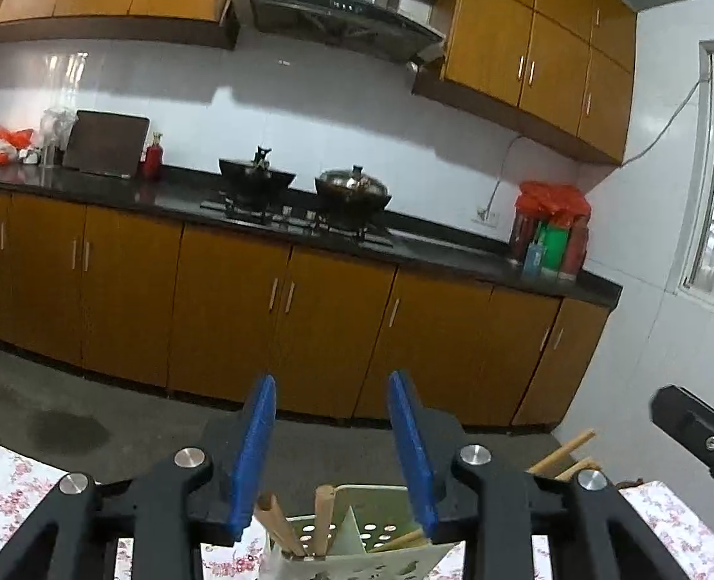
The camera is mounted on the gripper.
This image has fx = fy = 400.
### Could you estimate how far the perforated holder at (346, 571) is from the camera? (in m) Just the number.
0.22

### Could you estimate how far point (374, 82) is from the camera? (in m) Just the number.
1.70

### Could you estimate how far point (253, 418) is from the camera? (in m) Just the number.
0.10

